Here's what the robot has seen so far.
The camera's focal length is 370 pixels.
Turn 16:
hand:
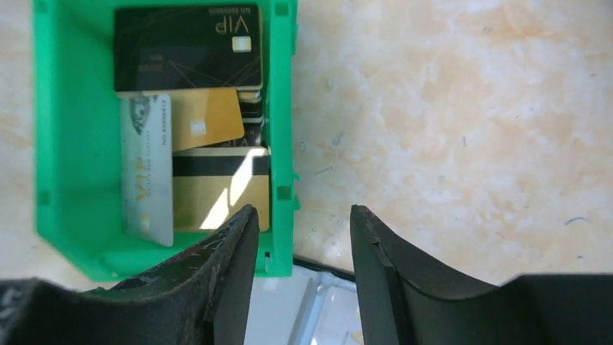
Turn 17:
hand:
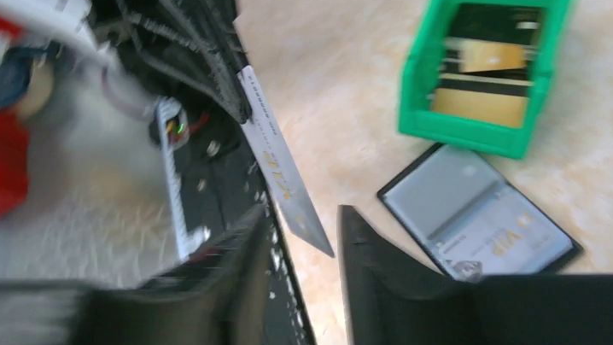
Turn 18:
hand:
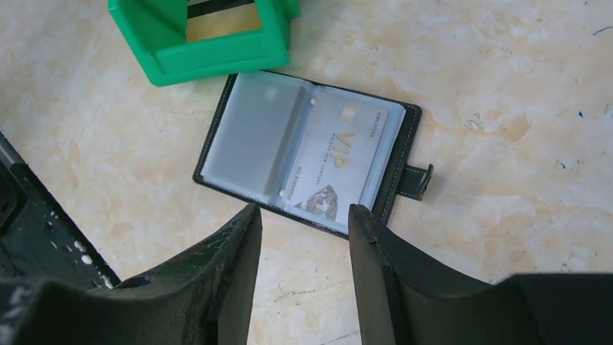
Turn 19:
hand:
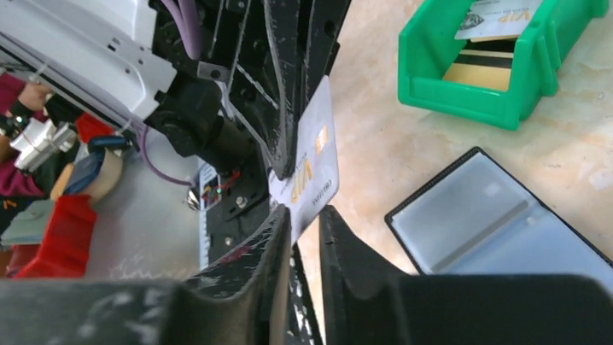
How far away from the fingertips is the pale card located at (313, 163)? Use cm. 2.0
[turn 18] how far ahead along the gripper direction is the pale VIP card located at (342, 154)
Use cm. 9.0
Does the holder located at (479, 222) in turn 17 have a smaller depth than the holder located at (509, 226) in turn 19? no
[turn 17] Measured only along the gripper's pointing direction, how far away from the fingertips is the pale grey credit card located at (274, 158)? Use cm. 2.4
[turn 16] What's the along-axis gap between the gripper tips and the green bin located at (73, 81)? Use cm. 6.7
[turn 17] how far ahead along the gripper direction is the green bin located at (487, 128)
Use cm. 15.5
